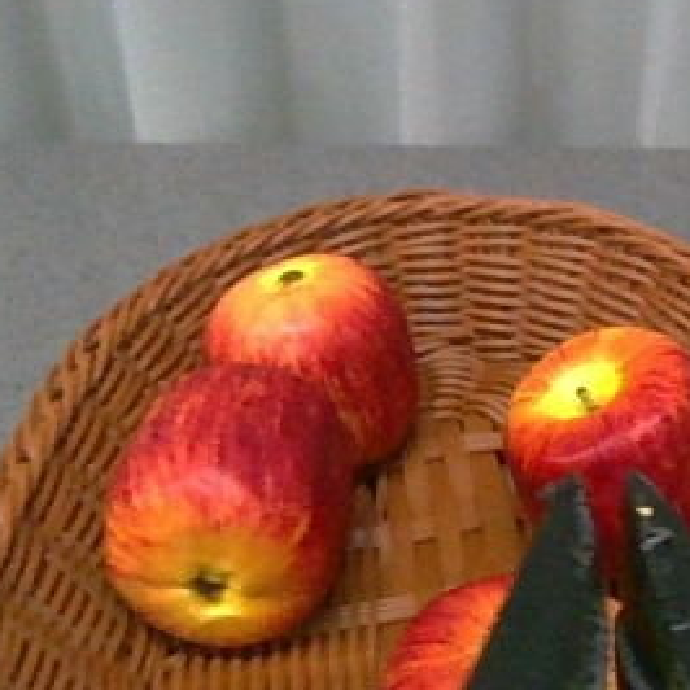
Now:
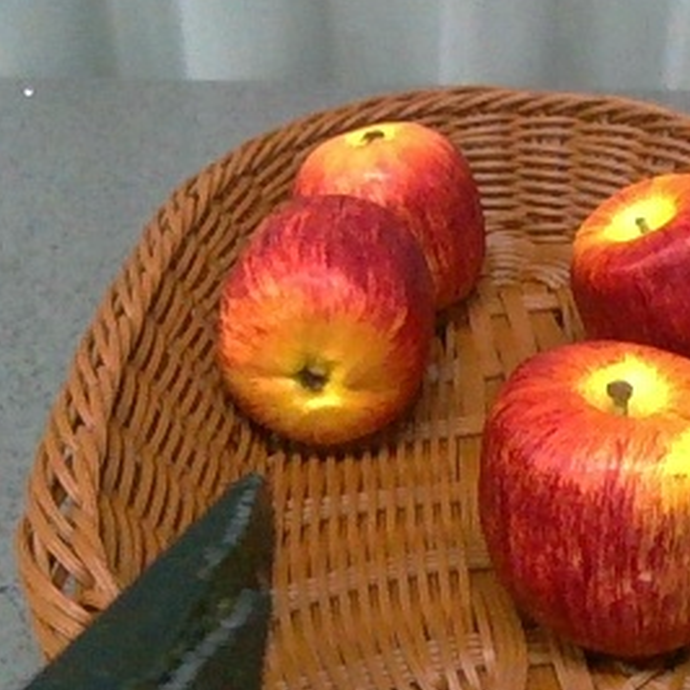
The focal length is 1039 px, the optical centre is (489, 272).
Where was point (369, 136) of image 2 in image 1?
[286, 277]
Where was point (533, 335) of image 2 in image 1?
[472, 486]
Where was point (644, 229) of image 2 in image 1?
[585, 403]
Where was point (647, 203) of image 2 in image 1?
[590, 367]
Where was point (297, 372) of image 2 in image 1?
[190, 581]
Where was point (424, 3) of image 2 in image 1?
[382, 63]
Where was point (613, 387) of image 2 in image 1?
hidden
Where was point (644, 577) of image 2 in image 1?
out of view
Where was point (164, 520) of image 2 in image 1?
out of view
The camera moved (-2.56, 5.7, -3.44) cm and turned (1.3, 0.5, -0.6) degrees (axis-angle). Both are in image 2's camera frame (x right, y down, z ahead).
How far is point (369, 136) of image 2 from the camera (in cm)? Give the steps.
Match in image 1: (286, 277)
Lens distortion: small
Corrected for the turn = (286, 277) rotated by (-1.3, -0.5, 0.6) degrees = (276, 298)
Disparity in y = 298 - 136 = 162 px
Pixels from centre = 298 - 272 = 26 px
Depth = (focal length · move down - pixels from centre · move ahead) / disparity = (1039 · 5.7 - 26 · (-3.44)) / 162 = (5922.3 - (-89.44)) / 162 = 6011.74 / 162 = 37.1 cm
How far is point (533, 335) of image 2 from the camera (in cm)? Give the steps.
Match in image 1: (472, 486)
Lens distortion: small
Corrected for the turn = (472, 486) rotated by (-1.3, -0.5, 0.6) degrees = (460, 510)
Disparity in y = 510 - 335 = 175 px
Pixels from centre = 510 - 272 = 238 px
Depth = (focal length · move down - pixels from centre · move ahead) / disparity = (1039 · 5.7 - 238 · (-3.44)) / 175 = (5922.3 - (-818.72)) / 175 = 6741.02 / 175 = 38.5 cm
